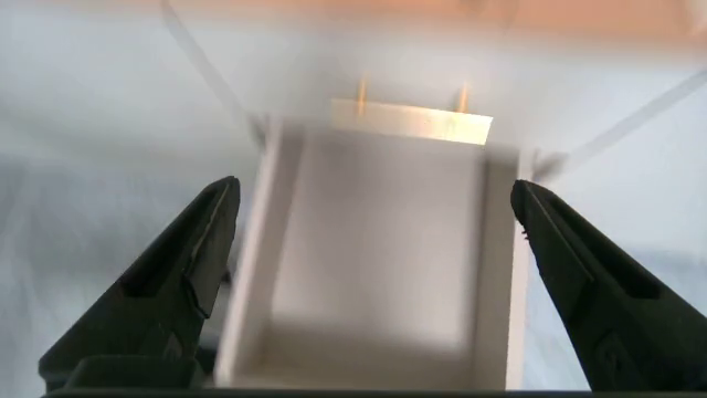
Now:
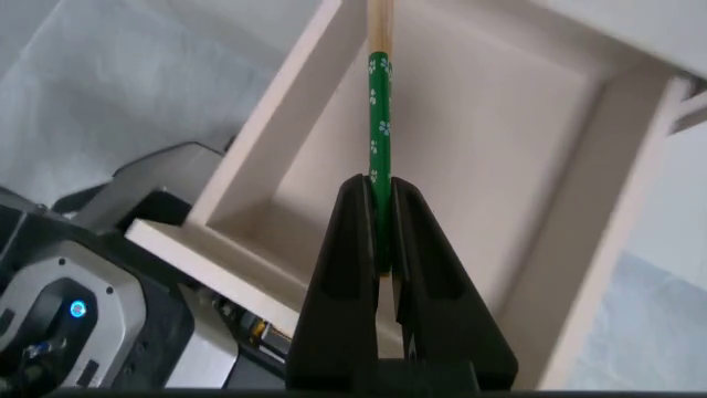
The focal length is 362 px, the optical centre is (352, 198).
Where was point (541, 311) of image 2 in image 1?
[500, 357]
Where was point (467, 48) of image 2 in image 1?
[383, 161]
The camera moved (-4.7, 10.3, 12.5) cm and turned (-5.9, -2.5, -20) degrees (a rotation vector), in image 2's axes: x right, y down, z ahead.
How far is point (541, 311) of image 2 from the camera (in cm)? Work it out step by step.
In image 1: (500, 357)
Lens distortion: small
Without the rotation = (500, 357) rotated by (5.9, 2.5, 20) degrees = (456, 359)
Shift in x = 456 - 541 = -85 px
Pixels from centre = 456 - 352 = 104 px
Depth = (focal length * move right - pixels from centre * move ahead) / shift = (362 * (-4.7) - 104 * 12.5) / (-85) = (-1701.4 - 1300) / (-85) = -3001.4 / (-85) = 35.3 cm
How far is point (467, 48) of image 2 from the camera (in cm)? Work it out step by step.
In image 1: (383, 161)
Lens distortion: small
Without the rotation = (383, 161) rotated by (5.9, 2.5, 20) degrees = (417, 139)
Shift in y = 139 - 48 = 91 px
Pixels from centre = 139 - 198 = -59 px
Depth = (focal length * move down - pixels from centre * move ahead) / shift = (362 * 10.3 - (-59) * 12.5) / 91 = (3728.6 - (-737.5)) / 91 = 4466.1 / 91 = 49.1 cm
